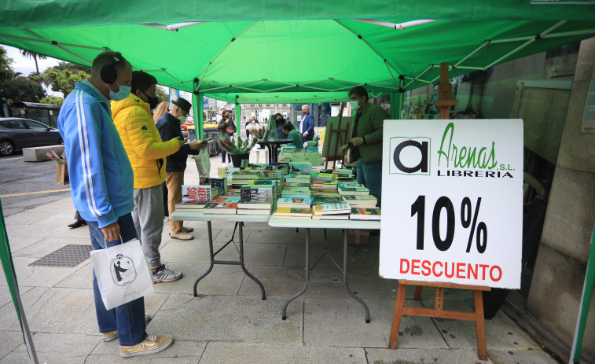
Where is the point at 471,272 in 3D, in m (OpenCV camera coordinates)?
(1.15, 0.60, 1.97)

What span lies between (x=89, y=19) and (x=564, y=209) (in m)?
3.25

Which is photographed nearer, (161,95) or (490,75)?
(490,75)

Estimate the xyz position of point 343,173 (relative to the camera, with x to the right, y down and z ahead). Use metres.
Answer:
(0.59, -0.11, 3.79)

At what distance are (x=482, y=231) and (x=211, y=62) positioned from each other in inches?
163

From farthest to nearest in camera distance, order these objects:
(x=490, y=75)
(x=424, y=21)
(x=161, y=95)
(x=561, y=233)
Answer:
(x=161, y=95)
(x=490, y=75)
(x=424, y=21)
(x=561, y=233)

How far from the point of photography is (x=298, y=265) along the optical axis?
342cm

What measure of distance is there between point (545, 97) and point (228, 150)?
3579 mm

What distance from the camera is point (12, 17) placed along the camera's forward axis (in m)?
1.54

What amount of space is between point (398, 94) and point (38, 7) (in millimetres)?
5130

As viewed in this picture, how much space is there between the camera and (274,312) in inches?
100

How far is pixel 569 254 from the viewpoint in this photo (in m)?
2.12

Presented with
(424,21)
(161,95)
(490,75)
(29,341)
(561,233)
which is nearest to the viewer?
(29,341)

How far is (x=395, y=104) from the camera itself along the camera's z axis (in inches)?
221

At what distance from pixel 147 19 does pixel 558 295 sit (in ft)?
10.6

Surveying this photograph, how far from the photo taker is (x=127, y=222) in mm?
1931

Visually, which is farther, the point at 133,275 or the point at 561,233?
the point at 561,233

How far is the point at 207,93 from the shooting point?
20.5 ft

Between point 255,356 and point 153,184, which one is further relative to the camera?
point 153,184

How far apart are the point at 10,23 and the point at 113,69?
480 mm

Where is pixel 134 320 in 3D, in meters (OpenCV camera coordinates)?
(-1.11, 0.94, 2.02)

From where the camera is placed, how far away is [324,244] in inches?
158

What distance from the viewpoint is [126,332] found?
201 centimetres
